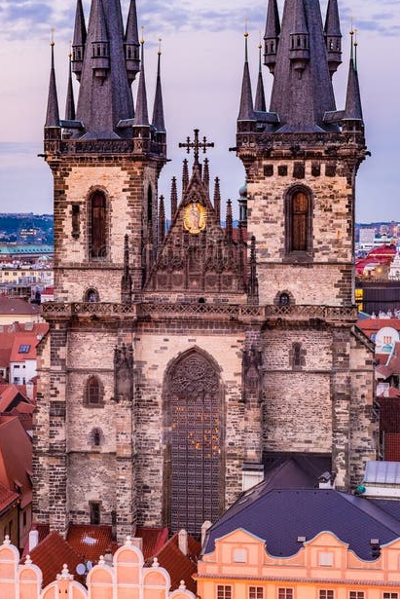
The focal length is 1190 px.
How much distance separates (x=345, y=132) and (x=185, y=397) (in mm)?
16057

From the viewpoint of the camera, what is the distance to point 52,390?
6305 cm

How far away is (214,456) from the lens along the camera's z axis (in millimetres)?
62796

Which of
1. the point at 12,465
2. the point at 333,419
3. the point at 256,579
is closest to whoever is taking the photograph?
the point at 256,579

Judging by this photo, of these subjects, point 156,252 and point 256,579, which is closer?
point 256,579

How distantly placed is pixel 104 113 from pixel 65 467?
1904cm

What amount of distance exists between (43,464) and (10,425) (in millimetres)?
15873

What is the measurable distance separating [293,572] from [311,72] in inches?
1108

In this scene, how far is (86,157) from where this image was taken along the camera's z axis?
208 feet

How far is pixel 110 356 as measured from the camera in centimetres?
6333

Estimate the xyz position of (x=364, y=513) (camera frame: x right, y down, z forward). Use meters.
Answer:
(6.53, 8.49, 47.97)

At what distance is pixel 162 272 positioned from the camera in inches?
2472

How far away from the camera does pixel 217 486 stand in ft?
206

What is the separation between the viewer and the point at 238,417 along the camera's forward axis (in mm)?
61822

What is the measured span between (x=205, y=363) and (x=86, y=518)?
34.2 feet

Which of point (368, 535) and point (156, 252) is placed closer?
point (368, 535)

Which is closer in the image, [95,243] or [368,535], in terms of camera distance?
[368,535]

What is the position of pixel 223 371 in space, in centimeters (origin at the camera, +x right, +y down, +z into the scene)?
(121, 374, 6223)

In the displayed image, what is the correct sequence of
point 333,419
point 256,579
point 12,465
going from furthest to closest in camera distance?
point 12,465, point 333,419, point 256,579

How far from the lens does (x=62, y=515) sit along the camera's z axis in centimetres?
6280

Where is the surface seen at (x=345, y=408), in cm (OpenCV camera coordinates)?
(729, 547, 6049)

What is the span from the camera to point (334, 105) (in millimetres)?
63418

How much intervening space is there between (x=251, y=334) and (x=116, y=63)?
55.4ft
